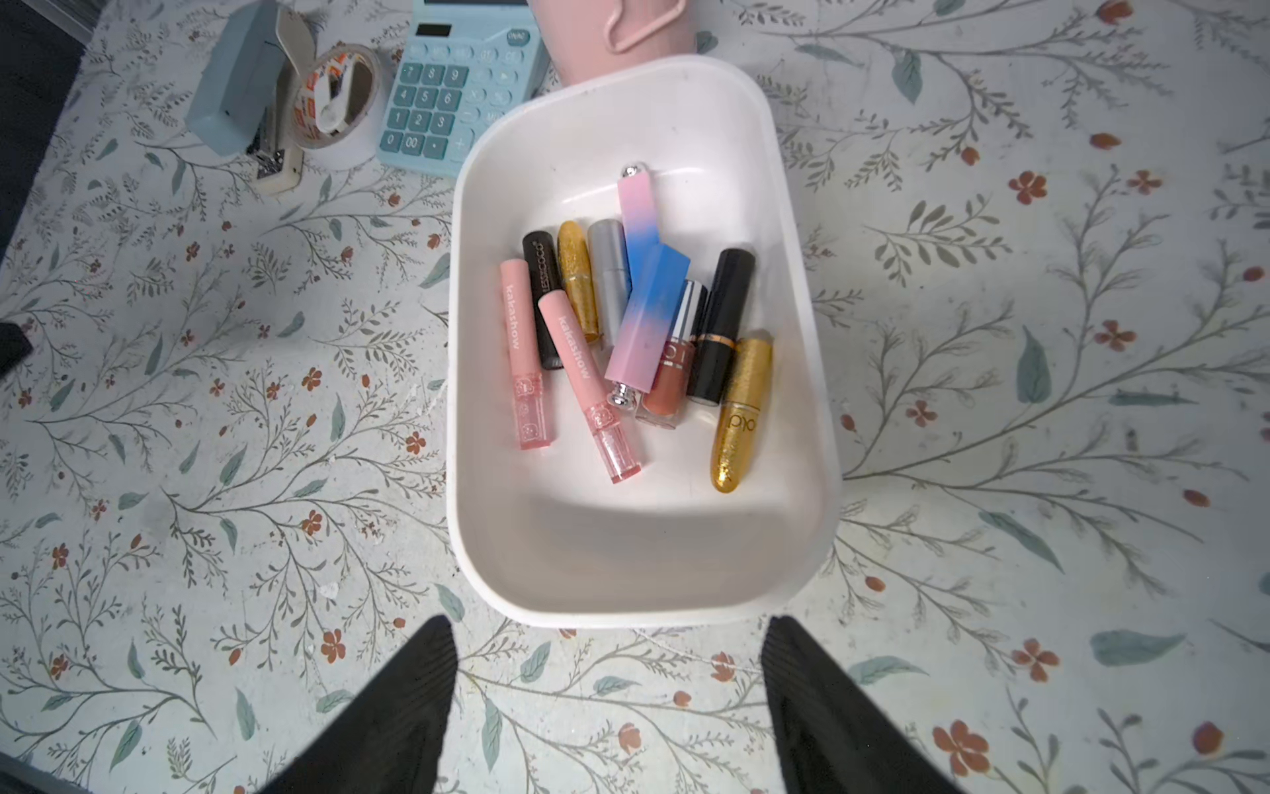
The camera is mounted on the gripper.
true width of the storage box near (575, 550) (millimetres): 169
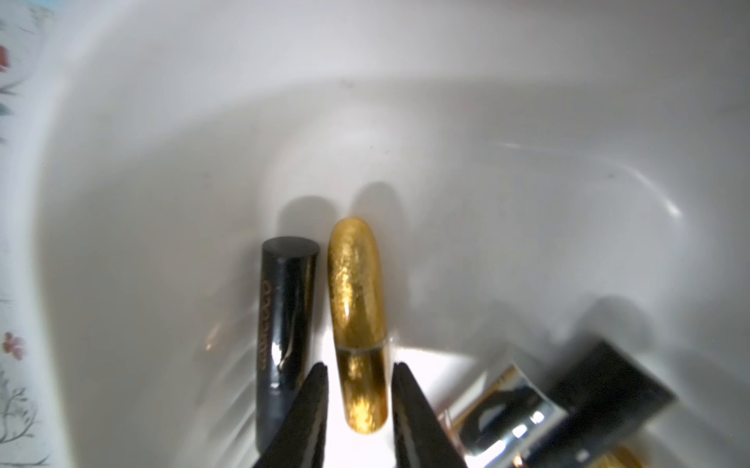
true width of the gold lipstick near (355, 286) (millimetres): 18
